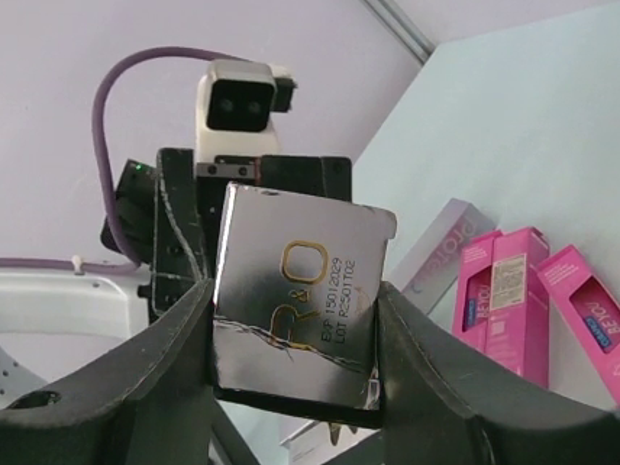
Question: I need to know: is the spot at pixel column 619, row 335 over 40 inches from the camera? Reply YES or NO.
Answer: NO

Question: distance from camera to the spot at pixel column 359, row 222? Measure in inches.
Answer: approx. 5.2 inches

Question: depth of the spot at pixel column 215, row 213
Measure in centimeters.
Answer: approx. 37.1 centimeters

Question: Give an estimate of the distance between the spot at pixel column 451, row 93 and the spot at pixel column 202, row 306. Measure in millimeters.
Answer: approx. 803 millimeters

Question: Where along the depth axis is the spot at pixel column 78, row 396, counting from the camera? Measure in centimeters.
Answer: approx. 7.3 centimeters

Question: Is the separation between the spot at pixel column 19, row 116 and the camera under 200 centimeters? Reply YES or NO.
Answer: YES

